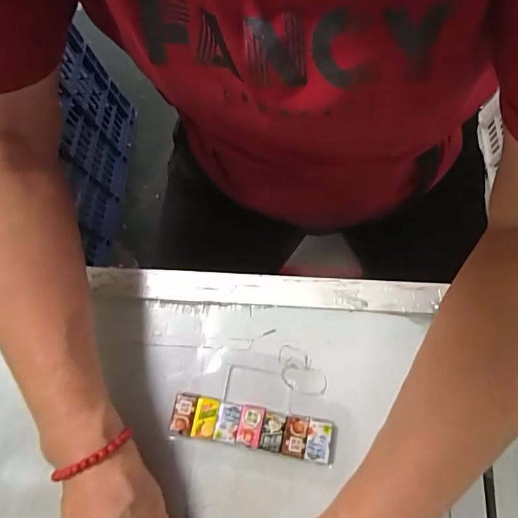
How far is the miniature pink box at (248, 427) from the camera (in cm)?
30.5
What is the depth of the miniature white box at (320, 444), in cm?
29.9
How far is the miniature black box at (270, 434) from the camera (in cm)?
30.3
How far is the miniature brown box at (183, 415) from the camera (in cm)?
30.8
